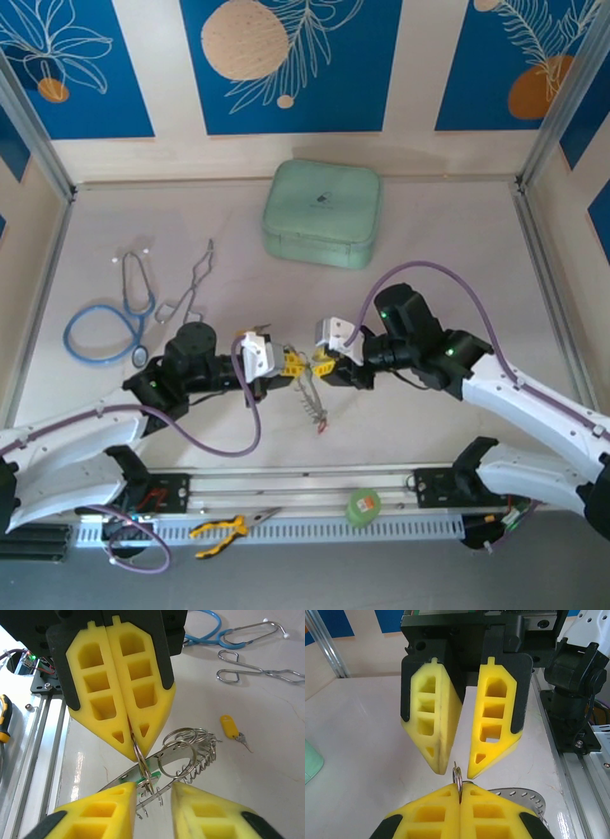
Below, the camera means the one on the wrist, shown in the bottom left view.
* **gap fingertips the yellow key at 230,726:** 26.1 centimeters
